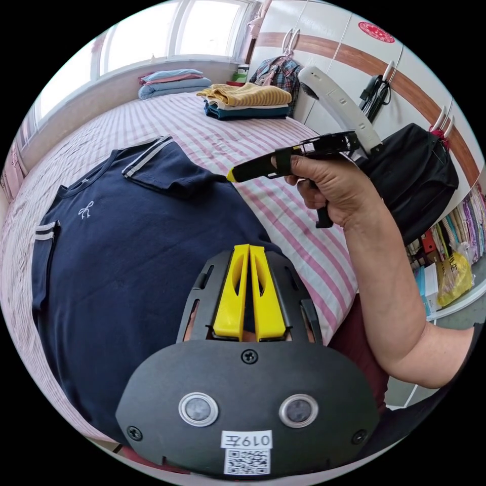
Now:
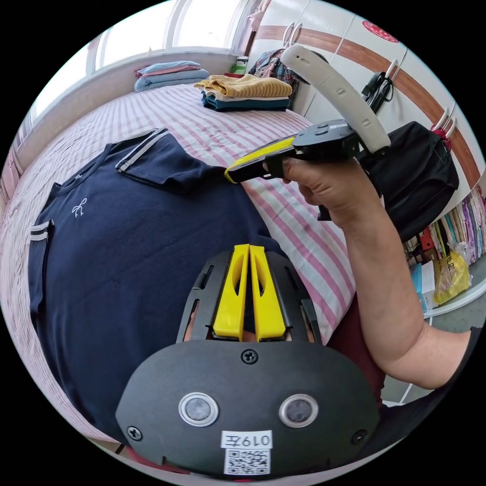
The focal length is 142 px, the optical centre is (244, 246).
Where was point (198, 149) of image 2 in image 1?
[201, 157]
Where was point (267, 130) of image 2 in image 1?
[268, 138]
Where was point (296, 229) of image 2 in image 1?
[295, 232]
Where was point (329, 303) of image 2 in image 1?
[329, 304]
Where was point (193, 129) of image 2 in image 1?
[196, 138]
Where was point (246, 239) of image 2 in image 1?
[246, 240]
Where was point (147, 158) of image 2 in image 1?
[153, 164]
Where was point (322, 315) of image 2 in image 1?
[322, 316]
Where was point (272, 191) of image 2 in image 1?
[272, 196]
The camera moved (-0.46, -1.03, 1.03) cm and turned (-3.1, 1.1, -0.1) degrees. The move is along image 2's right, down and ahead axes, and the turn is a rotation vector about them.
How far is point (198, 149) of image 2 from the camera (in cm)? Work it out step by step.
In image 1: (201, 157)
Lens distortion: too large to triangulate
Estimated depth: about 38.0 cm
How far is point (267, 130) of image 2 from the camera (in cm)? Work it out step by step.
In image 1: (268, 138)
Lens distortion: too large to triangulate
Estimated depth: about 50.1 cm
